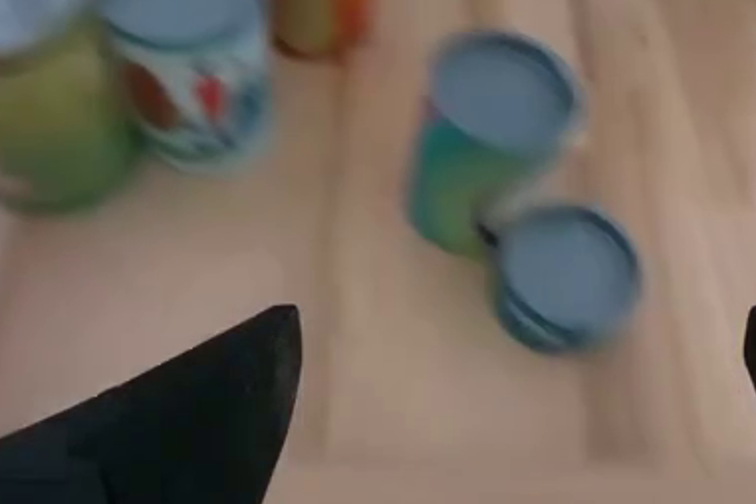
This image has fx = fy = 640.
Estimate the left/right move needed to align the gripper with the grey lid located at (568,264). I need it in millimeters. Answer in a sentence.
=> Laterally, the grey lid located at (568,264) lies away from the gripper tips by 32mm to the right.
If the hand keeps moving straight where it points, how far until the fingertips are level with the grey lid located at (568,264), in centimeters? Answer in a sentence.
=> The gripper's remaining advance to be level with the grey lid located at (568,264) is 16.7cm.
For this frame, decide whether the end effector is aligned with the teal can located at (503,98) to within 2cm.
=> Yep
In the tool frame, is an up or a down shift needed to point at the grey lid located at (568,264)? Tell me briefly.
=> Shift down.
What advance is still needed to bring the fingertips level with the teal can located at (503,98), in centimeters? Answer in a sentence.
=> In the gripper's forward direction, the gap from the tips to the teal can located at (503,98) measures 17.3cm.
